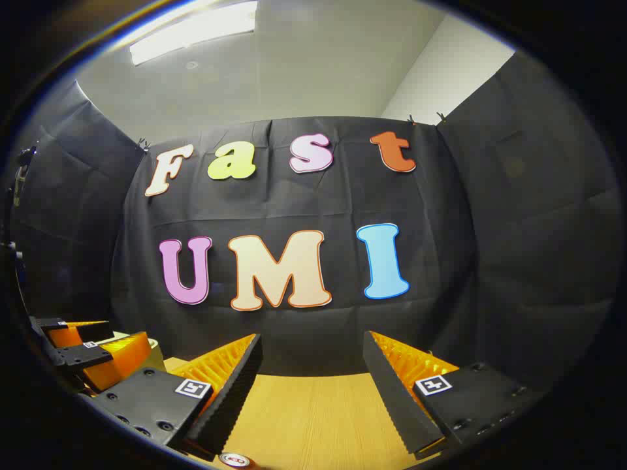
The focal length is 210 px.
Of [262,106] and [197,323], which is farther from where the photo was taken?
[262,106]

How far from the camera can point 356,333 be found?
643 millimetres

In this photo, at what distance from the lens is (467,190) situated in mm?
780

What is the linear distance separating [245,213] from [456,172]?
102.4cm

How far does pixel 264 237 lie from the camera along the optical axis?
752mm

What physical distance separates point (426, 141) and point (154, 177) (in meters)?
1.441

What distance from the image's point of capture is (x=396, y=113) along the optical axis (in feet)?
5.364

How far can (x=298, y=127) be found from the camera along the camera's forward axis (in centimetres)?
92.4

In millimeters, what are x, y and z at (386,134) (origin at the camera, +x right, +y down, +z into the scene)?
(365, -575, 888)

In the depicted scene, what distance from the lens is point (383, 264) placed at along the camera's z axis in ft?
2.318

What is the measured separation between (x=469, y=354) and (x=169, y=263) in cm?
141.0

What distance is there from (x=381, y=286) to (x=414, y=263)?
0.165m

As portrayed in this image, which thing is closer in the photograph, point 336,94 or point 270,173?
point 270,173

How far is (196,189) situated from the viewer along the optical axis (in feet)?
2.630

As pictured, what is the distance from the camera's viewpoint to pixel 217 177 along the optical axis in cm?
81.5

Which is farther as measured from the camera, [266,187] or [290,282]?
[266,187]

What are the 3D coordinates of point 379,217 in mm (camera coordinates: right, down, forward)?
(254, -76, 765)
